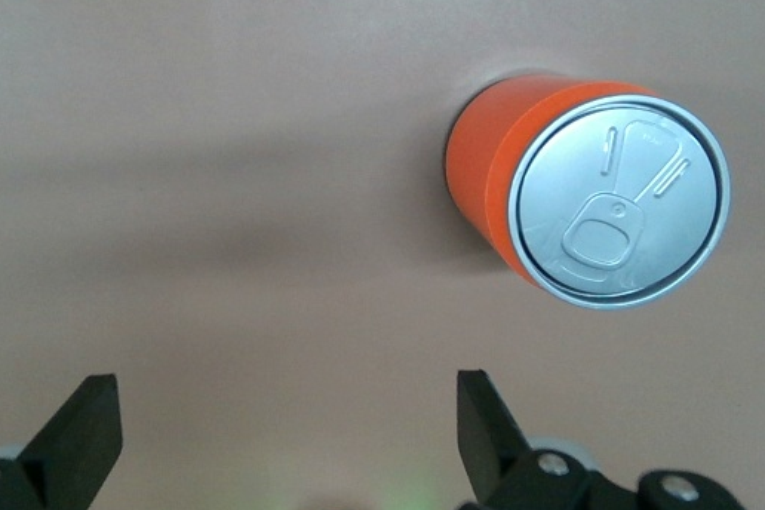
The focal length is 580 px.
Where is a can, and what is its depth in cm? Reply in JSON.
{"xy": [595, 183], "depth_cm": 42.3}
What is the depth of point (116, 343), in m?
0.678
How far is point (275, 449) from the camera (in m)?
0.702
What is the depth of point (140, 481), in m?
0.716
